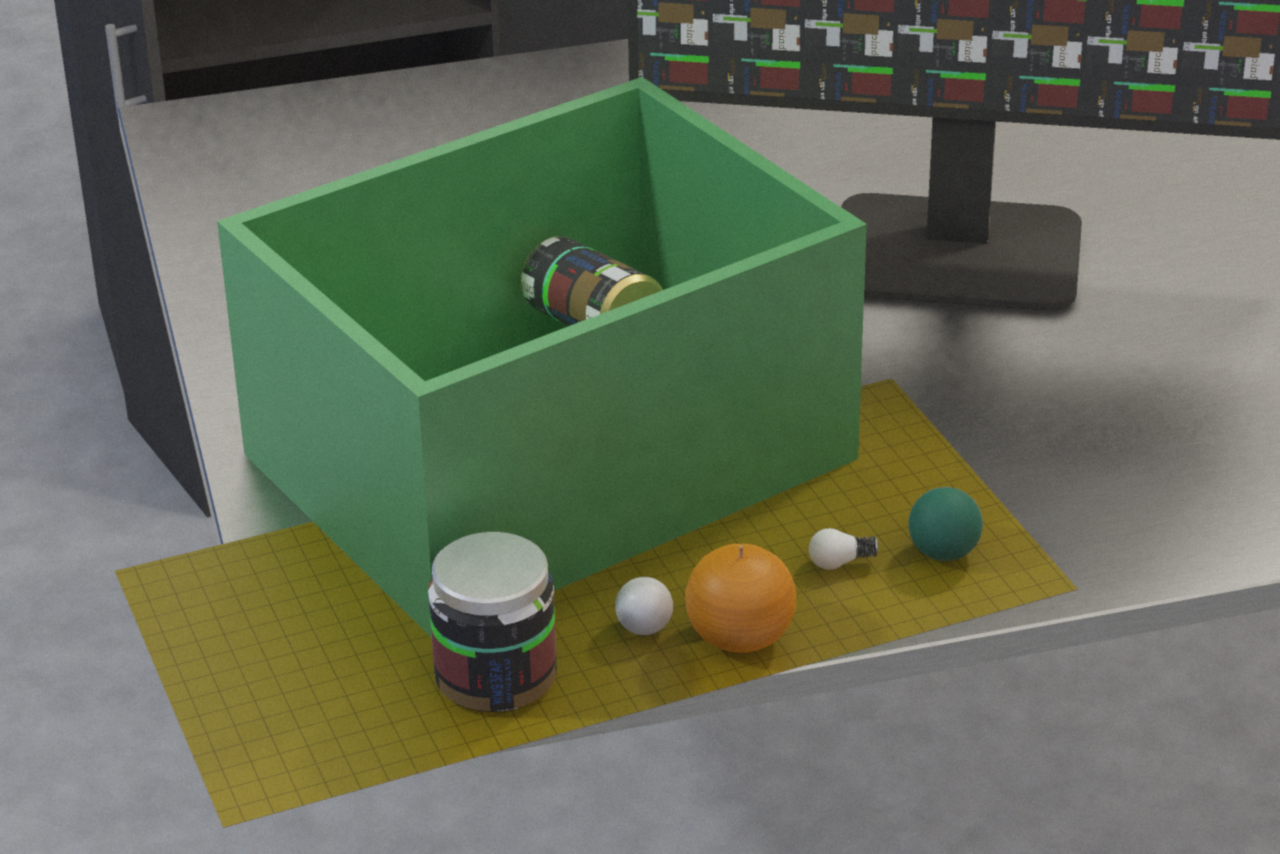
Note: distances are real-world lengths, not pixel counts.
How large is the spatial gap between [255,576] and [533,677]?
0.892 ft

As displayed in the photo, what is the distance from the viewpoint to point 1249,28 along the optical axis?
236.7 centimetres

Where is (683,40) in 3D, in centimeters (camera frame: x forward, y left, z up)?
(246.1, -3.8, 33.7)

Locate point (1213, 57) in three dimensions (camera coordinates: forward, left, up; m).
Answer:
(2.388, -0.485, 0.313)

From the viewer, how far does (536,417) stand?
2049 millimetres

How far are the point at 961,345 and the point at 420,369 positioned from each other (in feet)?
1.523

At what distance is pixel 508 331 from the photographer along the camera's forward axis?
2389 mm

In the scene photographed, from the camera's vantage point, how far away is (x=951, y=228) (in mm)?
2535

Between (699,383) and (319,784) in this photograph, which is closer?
(319,784)

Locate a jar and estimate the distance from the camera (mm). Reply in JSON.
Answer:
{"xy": [492, 622], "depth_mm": 1978}

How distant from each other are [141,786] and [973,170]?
1246mm

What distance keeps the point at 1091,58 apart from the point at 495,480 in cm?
69.9

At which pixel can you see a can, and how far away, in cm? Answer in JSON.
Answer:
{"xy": [579, 281], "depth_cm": 228.5}

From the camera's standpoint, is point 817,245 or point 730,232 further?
point 730,232

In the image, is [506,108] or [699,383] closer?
[699,383]

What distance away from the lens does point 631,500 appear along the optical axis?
2.149 metres

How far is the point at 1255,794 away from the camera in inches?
122.60

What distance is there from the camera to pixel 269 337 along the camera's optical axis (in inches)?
85.34

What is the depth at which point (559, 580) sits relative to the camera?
2.144m
